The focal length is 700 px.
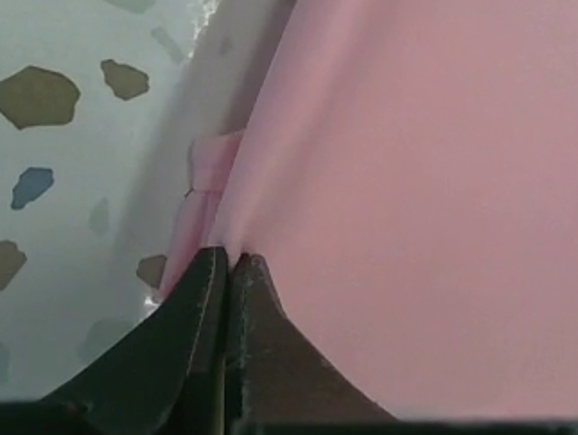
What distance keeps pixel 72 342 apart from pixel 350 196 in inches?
3.14

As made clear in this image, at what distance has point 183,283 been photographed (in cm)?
12.2

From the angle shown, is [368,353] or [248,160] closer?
[248,160]

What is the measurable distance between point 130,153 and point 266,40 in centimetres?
4.6

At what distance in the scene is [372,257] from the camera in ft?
0.640

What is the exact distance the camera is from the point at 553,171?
0.217 meters

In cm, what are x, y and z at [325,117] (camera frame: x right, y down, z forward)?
(0.9, -2.6, 18.2)

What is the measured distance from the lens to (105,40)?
6.40 inches

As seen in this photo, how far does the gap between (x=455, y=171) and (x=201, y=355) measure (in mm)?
129

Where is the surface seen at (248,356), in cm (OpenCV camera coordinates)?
(-0.5, 1.7, 9.1)

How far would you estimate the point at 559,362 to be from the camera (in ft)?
0.756

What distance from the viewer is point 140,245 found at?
17.4cm

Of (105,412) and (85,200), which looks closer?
(105,412)

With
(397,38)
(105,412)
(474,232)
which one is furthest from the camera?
(474,232)

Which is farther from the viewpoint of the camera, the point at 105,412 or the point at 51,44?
the point at 51,44

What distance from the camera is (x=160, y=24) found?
167 mm

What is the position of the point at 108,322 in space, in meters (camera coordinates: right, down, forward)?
(-0.044, 0.026, 0.174)

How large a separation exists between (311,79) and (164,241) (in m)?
0.055

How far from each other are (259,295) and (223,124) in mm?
74

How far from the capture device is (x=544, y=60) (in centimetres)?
20.8

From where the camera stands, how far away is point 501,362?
0.723 ft

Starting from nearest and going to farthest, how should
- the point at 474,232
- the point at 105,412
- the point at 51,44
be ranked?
the point at 105,412
the point at 51,44
the point at 474,232
